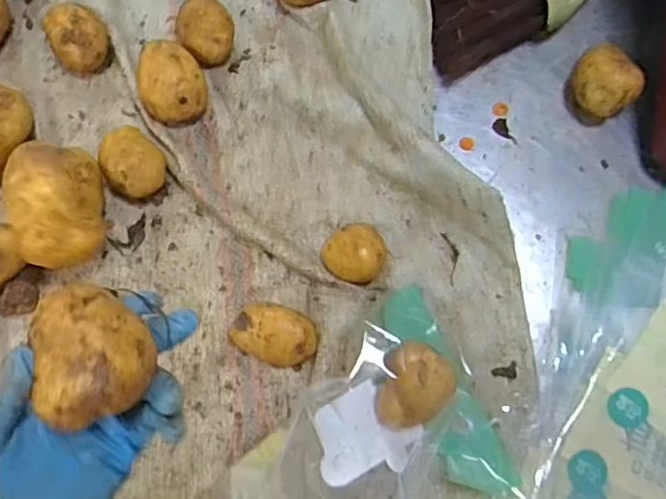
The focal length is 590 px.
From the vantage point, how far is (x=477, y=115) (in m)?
0.53

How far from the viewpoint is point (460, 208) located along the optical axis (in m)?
0.48

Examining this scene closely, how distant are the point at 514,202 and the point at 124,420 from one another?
36.1cm

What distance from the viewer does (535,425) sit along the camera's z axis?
0.47 metres

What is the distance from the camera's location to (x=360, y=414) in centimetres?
46.5

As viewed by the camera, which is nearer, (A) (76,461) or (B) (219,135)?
(A) (76,461)

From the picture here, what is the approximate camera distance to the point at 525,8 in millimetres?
513

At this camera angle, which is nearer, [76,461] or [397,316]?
[76,461]

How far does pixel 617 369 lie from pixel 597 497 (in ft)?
0.33

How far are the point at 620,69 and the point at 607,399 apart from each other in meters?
0.27

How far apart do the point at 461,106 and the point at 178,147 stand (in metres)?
0.25

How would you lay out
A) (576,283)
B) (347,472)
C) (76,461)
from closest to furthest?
(76,461) → (347,472) → (576,283)

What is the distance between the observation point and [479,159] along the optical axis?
1.713 ft

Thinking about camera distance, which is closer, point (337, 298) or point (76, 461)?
point (76, 461)

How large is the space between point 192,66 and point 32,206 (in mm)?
169

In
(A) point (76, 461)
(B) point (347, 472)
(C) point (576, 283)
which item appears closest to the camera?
(A) point (76, 461)

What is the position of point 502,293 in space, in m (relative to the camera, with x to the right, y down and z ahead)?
(0.140, 0.036, 0.491)

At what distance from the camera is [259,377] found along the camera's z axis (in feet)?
1.58

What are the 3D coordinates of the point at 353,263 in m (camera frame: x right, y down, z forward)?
(0.016, 0.011, 0.466)

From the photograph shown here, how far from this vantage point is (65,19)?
1.615ft

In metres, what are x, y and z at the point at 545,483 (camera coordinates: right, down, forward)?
(0.164, 0.181, 0.460)

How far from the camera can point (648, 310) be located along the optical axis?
0.48 metres

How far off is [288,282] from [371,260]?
0.07 meters
